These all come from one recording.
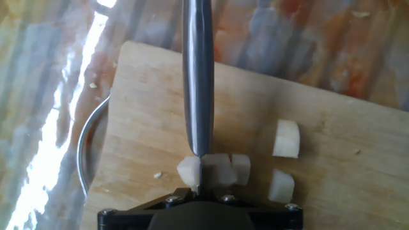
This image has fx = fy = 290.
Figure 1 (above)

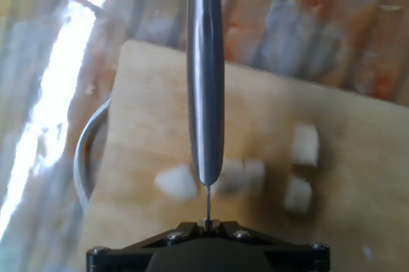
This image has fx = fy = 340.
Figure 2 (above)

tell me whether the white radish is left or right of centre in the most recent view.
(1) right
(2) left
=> (1)
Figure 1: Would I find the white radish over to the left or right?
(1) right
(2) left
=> (1)
